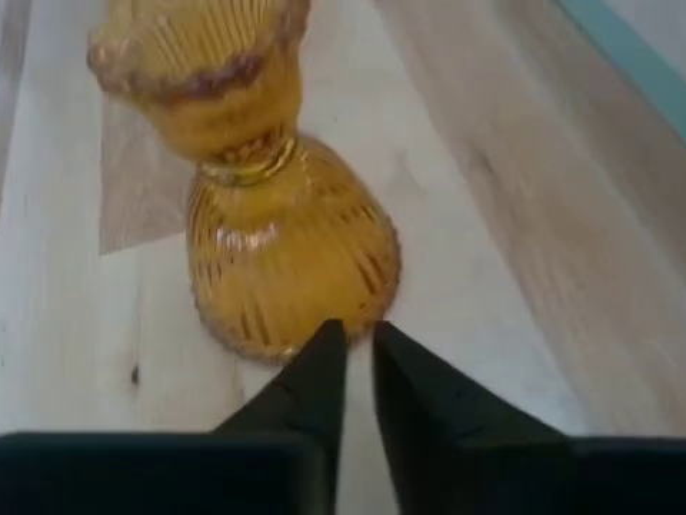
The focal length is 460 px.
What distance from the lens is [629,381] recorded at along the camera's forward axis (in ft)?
0.415

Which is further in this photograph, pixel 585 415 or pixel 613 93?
pixel 613 93

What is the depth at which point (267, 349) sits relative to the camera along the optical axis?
0.434ft

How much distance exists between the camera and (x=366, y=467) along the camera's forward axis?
0.399 ft

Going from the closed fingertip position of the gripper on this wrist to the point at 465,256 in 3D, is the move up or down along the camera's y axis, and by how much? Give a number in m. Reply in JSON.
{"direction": "up", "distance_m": 0.020}

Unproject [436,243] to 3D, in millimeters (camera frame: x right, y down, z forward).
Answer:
(30, -4, 152)

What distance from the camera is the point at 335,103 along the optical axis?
18.7cm

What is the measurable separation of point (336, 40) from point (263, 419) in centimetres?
18.7

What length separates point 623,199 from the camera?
0.153 m

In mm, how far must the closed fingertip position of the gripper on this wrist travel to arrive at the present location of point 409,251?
50

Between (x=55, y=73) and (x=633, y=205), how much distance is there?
25.3cm

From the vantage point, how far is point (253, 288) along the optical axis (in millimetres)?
128

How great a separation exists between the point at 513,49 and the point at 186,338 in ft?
0.547

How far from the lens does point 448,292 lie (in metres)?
0.143

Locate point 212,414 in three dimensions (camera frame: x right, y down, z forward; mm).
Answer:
(-38, 45, 132)

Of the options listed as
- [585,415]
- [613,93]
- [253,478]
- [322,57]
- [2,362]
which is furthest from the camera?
[322,57]

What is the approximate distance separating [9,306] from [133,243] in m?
0.049

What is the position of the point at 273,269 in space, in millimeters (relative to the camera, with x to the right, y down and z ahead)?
(-19, 3, 127)

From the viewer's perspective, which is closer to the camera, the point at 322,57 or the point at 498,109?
the point at 498,109

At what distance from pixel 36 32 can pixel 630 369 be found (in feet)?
1.000

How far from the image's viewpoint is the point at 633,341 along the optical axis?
0.430ft

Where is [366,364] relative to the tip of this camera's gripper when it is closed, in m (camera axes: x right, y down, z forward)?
(0.003, 0.011, 0.025)

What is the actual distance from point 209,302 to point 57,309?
0.063 meters

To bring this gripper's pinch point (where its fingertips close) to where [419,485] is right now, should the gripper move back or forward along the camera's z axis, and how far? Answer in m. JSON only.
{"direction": "back", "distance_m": 0.038}

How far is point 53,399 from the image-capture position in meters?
0.139

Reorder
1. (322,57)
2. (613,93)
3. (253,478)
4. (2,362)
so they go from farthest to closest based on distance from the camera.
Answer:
(322,57) → (613,93) → (2,362) → (253,478)

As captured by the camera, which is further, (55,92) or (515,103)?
(55,92)
